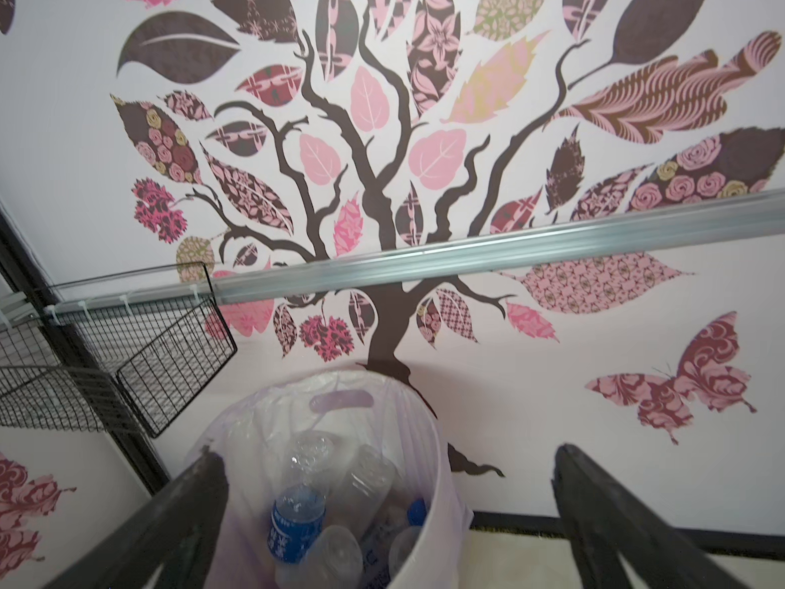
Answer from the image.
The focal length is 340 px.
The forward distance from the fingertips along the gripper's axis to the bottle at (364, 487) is 20.4 cm.
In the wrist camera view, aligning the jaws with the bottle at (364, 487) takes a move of 2.7 cm left and 32.8 cm down.
